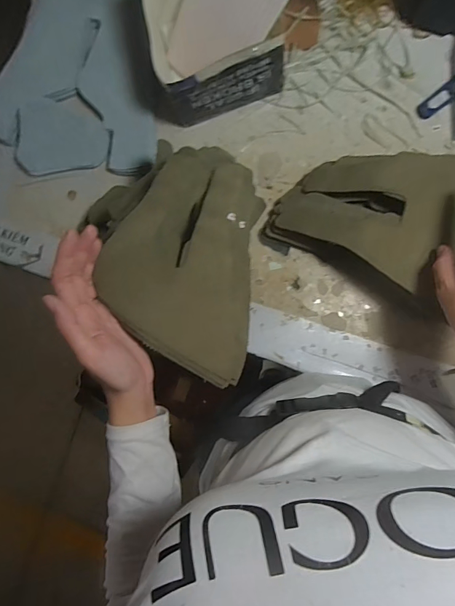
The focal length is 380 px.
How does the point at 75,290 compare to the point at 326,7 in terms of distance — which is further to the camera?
the point at 326,7

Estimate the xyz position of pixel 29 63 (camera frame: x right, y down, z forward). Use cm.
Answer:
(-26.2, -31.2, 52.0)

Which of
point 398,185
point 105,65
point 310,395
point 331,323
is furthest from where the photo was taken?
point 105,65

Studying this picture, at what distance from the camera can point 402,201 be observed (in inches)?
16.10

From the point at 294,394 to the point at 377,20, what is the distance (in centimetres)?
44.3

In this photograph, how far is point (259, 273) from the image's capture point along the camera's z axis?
48.3cm

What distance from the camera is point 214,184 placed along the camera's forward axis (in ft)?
1.21

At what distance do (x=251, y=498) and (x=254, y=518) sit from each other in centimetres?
1.6

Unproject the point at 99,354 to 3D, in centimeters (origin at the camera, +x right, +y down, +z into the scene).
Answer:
(-9.8, 4.0, 28.5)

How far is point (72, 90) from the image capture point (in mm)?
517

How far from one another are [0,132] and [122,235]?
0.32 meters

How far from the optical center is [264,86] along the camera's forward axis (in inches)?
18.61

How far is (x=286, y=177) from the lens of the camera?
0.49 metres

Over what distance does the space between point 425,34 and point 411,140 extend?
0.404ft

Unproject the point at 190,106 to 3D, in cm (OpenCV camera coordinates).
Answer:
(-4.4, -22.5, 46.6)

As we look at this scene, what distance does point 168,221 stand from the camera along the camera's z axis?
34.3 centimetres

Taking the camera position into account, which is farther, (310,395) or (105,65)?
(105,65)

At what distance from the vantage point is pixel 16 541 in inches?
67.26

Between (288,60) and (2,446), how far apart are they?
2011 mm

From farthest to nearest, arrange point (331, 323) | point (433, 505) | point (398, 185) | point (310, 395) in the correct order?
point (331, 323) > point (398, 185) > point (310, 395) > point (433, 505)

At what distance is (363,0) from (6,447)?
6.906 feet

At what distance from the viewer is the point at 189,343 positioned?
0.34 m

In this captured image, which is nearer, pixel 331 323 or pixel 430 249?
pixel 430 249
